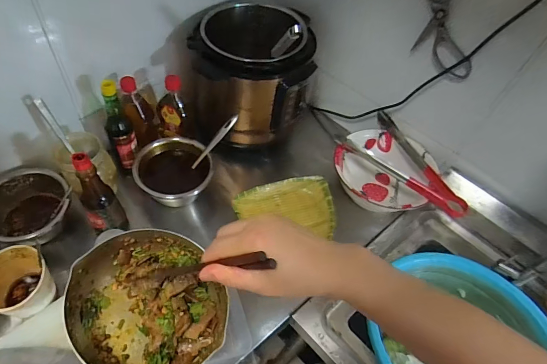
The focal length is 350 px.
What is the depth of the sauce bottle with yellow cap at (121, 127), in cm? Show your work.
Edges: (106, 78), (130, 174)
True size ≈ 22.1 cm
Size in the image = √((130 − 106)² + (174 − 78)²) = 99 px
Depth = focal length × true size / size in the image = 350 × 22.1 / 99 = 78.1 cm
